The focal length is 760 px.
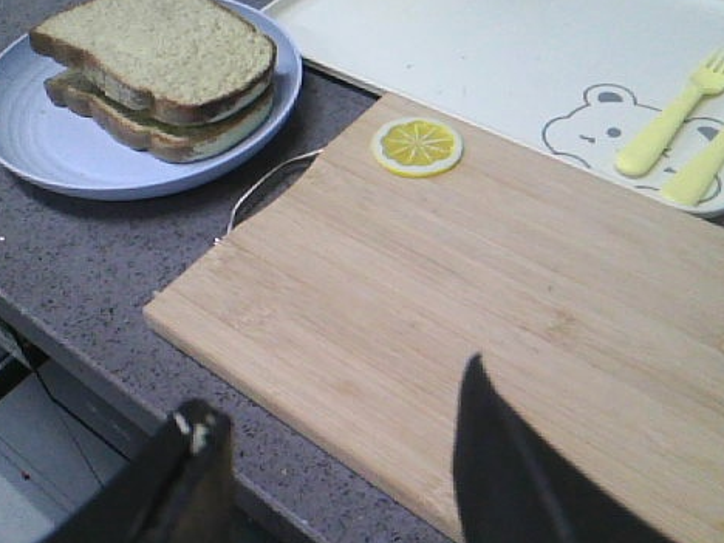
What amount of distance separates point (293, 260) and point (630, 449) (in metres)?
0.196

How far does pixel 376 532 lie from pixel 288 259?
15.6cm

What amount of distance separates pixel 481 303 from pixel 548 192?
9.8cm

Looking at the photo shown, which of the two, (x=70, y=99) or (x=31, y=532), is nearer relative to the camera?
(x=70, y=99)

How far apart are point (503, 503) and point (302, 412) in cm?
28.5

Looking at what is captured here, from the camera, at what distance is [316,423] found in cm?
36.5

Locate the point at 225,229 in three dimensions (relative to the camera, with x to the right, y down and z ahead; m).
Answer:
(-0.085, -0.026, 0.469)

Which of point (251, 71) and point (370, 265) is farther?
point (251, 71)

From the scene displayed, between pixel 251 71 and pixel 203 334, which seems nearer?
pixel 203 334

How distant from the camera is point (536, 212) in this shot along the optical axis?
17.90 inches

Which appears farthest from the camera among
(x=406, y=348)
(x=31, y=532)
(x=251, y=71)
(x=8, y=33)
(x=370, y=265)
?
(x=31, y=532)

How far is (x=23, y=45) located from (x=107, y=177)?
14.6cm

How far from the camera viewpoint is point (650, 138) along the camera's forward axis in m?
0.508

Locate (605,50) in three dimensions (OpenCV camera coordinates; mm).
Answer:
(185, -168, 586)

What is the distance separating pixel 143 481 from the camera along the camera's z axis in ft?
0.286

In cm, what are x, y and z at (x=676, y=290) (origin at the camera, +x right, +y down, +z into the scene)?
(16.7, 0.9, 41.7)

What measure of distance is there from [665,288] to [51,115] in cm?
41.9

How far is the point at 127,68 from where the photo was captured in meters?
0.479

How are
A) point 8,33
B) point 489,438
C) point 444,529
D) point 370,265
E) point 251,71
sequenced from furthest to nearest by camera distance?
point 8,33 > point 251,71 > point 370,265 > point 444,529 > point 489,438

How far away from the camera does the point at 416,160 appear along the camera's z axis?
1.573 ft

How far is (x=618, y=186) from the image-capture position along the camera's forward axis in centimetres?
46.9

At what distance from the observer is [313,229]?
44.6cm

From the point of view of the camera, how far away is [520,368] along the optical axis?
0.384 metres
